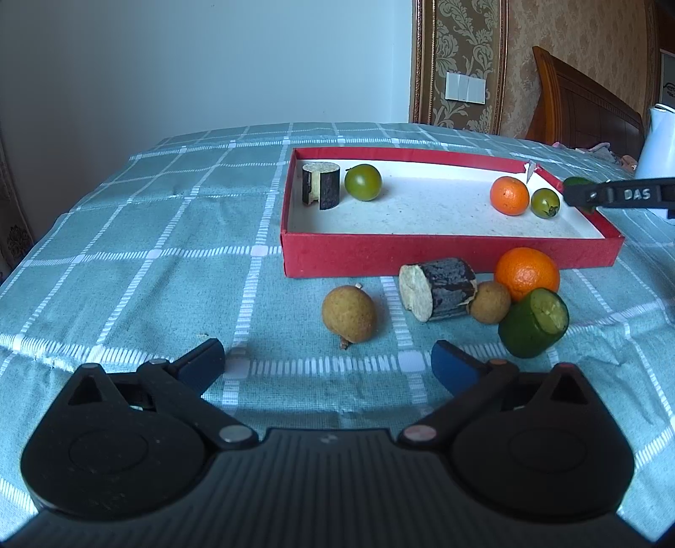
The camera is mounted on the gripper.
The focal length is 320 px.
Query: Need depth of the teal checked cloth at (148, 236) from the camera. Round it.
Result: About 0.24 m.
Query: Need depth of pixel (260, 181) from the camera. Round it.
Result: About 0.34 m.
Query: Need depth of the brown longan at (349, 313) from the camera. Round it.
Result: About 0.15 m.
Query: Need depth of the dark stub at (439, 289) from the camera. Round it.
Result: About 0.15 m.
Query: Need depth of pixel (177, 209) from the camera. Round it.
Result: About 0.28 m.
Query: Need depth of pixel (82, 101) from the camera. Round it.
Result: About 0.55 m.
